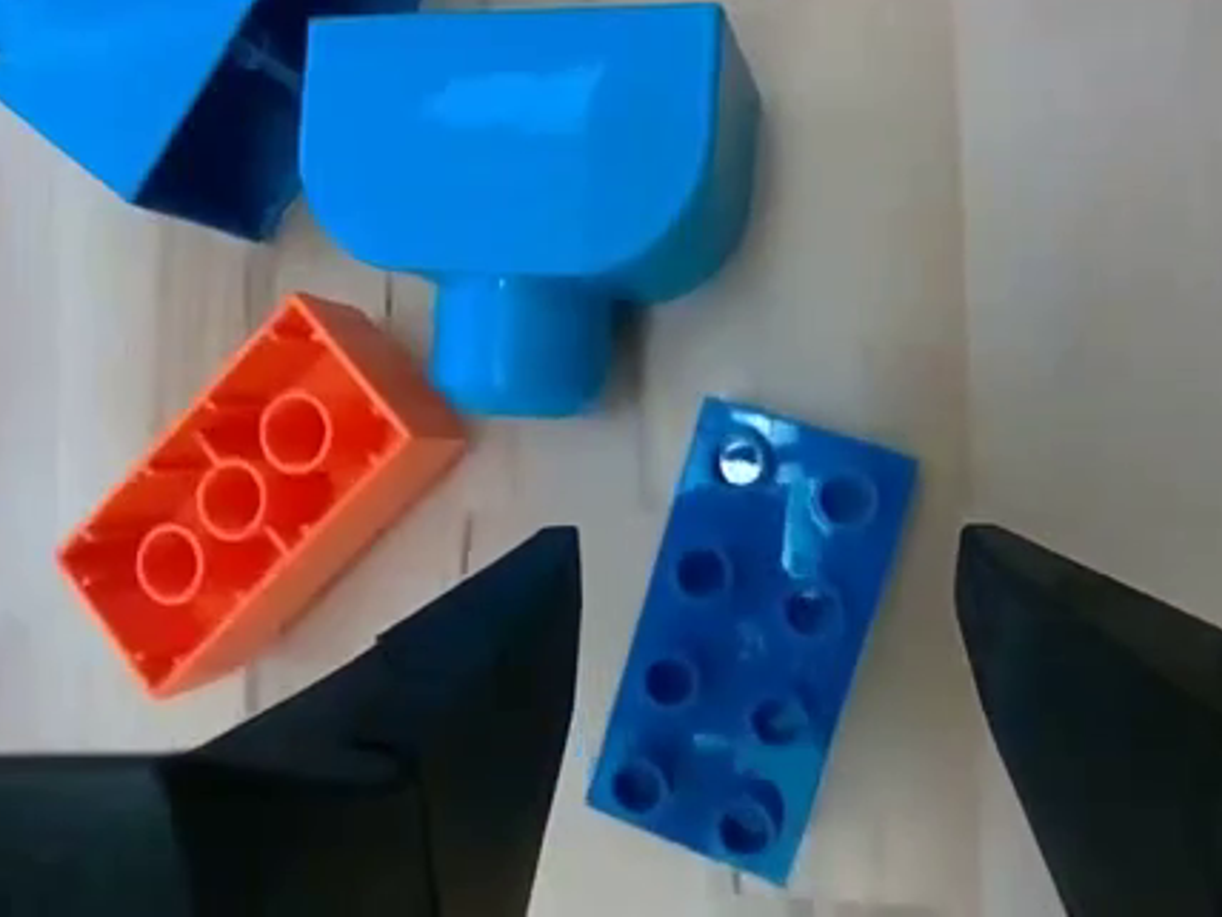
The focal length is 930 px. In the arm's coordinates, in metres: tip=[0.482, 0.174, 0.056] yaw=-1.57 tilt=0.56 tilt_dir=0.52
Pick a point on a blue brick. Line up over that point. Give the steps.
Blue brick: pixel (752, 638)
Going straight down, the gripper lands at: (801, 565)
Error right in the image ≈ -0.007 m
Error up in the image ≈ -0.011 m
Image right, in the arm's axes = (cos(yaw), sin(yaw)) = (cos(-1.57), sin(-1.57)) = (0.001, -1.000)
Image up, in the arm's axes = (-sin(yaw), cos(yaw)) = (1.000, 0.001)
Move = error right * image right + error up * image up = -0.007 * (0.001, -1.000) + (-0.011) * (1.000, 0.001) = (-0.011, 0.007) m
Goal = tip + move = (0.482, 0.174) + (-0.011, 0.007) = (0.471, 0.181) m
Length of the move = sqrt((-0.011)^2 + 0.007^2) = 0.013 m
Lined up already (within 0.02 m)? 0.013 < 0.02, so yes
